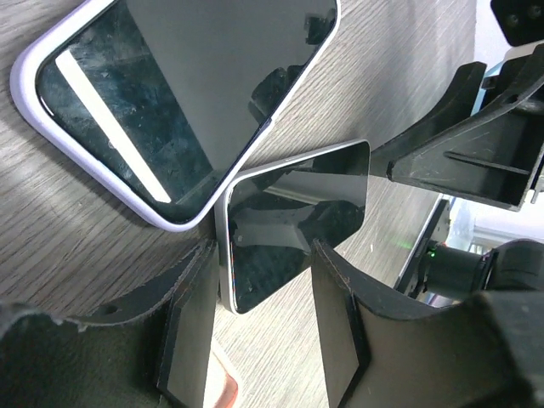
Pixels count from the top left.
camera to the spot at pixel <262, 280> distance pls
(Unit: m) Answer: 0.177 m
Let me know the depth of the spot at pixel <350, 71>. (Unit: m) Answer: 0.223 m
Depth reading at the spot at pixel <497, 244>? (Unit: m) Answer: 0.677 m
